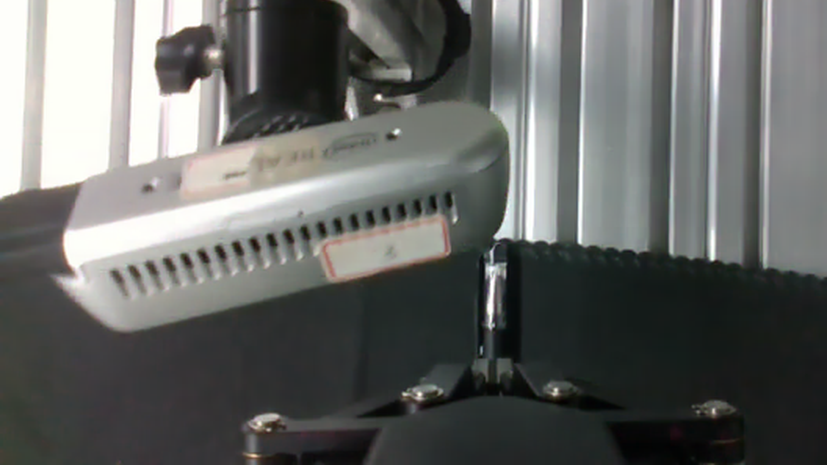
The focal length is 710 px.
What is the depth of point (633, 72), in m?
0.309
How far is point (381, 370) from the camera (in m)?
0.306
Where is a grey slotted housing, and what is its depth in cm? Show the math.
Position in the image: (282, 221)
Edge pixels: (68, 264), (507, 160)
Apparent size = sqrt((507 - 68)^2 + (264 - 160)^2) = 451 px
True size: about 7.8 cm
Distance = focal length * true size / apparent size = 710 * 7.8 / 451 = 12.3 cm
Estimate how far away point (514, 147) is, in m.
0.310
